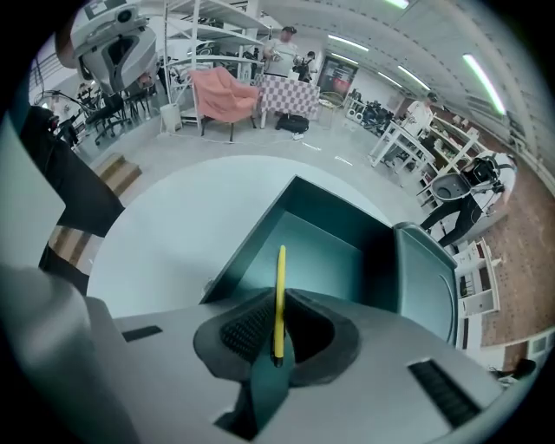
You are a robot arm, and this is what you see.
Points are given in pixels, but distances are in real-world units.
| distance the spot at (315,131) to the spot at (184,138) | 93.2 in |
| distance the spot at (226,240) to the spot at (399,259) | 7.7 in |
| distance the spot at (383,182) to the spot at (234,198) | 101.6 in |
| the spot at (383,182) camera distance | 72.9 in |
| the spot at (184,138) depth beyond the spot at (245,212) | 49.8 in |
